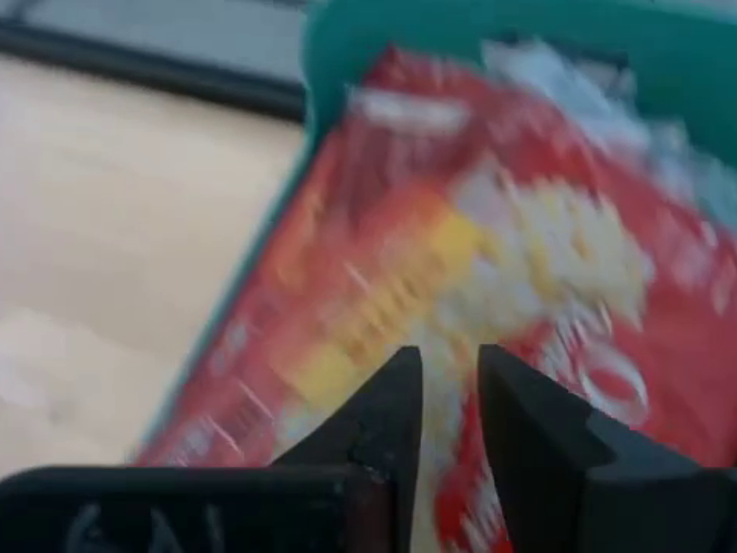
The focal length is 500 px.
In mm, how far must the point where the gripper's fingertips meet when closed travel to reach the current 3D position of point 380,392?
32

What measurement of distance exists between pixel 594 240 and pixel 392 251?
0.056 m

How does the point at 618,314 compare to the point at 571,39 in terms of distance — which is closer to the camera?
the point at 618,314

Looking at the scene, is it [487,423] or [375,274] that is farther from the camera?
[375,274]

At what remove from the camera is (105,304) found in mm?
261

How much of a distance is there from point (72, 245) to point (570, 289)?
0.262 meters

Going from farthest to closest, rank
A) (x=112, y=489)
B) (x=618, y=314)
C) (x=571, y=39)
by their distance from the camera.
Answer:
(x=571, y=39) > (x=618, y=314) > (x=112, y=489)

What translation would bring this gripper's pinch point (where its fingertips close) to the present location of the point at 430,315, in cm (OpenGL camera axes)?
(-0.1, 0.9, -2.3)

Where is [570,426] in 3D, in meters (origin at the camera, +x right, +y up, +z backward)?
(0.028, -0.020, -0.066)

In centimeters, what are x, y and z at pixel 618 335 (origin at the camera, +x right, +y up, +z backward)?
(6.4, -1.5, -12.4)

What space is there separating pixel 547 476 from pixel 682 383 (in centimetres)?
7.4

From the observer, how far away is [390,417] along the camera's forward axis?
0.071 meters

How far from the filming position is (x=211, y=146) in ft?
0.974

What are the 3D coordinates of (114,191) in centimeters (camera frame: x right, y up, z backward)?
(-14.4, 4.8, -29.1)

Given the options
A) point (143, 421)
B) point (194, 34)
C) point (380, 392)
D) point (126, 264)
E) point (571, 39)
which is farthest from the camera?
point (194, 34)

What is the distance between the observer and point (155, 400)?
238mm

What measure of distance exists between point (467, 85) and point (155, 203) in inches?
7.52

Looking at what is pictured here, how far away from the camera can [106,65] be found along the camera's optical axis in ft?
1.059

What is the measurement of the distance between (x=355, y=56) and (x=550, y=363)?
137 mm

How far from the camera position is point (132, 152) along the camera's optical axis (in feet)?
0.989

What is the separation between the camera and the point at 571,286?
12.9 cm

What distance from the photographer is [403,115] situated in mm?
168

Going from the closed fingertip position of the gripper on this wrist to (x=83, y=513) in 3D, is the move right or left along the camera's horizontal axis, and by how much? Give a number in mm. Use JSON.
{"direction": "left", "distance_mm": 38}

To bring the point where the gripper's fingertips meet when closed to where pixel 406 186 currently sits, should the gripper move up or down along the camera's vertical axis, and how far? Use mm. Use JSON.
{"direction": "up", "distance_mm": 46}

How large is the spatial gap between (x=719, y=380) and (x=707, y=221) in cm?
4.5

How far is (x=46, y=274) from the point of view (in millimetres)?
273

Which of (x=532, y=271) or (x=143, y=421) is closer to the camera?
(x=532, y=271)
